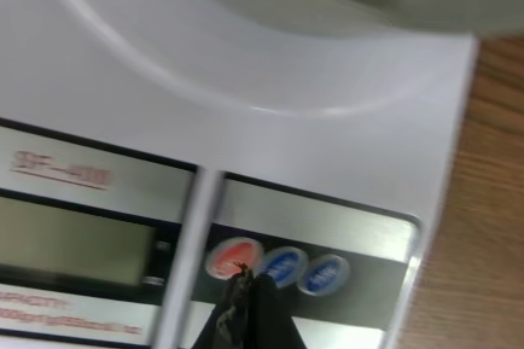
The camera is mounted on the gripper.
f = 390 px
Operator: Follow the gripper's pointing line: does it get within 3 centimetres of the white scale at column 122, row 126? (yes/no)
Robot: no
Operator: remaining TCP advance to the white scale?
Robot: approximately 2.5 centimetres
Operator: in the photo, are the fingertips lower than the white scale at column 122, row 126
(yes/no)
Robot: yes
